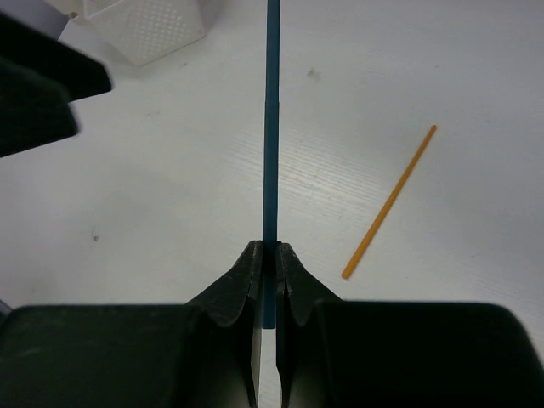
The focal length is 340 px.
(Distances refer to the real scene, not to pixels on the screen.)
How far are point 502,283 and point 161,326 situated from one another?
350 mm

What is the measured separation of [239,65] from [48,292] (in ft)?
1.310

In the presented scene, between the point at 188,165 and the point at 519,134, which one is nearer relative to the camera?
the point at 519,134

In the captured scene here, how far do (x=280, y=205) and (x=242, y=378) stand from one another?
1.010ft

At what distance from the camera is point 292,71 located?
0.423 metres

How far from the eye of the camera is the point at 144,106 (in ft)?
1.580

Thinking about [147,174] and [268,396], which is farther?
[147,174]

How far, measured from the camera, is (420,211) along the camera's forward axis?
335 mm

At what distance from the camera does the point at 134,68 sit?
509 millimetres

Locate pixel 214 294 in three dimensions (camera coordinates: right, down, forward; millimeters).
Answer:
(-14, 24, 86)

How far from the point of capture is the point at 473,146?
336 millimetres

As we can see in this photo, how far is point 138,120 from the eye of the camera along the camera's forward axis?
0.479 metres

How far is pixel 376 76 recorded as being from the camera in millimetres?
388

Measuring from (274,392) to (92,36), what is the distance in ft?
1.984

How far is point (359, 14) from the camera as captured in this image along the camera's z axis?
41.6 cm

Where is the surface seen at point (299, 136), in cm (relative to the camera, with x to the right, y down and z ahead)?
(3.6, -7.8, 39.6)

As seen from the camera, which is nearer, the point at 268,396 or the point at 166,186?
the point at 268,396

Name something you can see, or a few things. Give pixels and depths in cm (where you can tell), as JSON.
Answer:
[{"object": "thin teal-blue stick utensil", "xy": [272, 127]}, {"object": "orange stick utensil", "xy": [388, 204], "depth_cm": 34.4}, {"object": "perforated white container wall", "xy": [149, 30], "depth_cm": 44.8}]
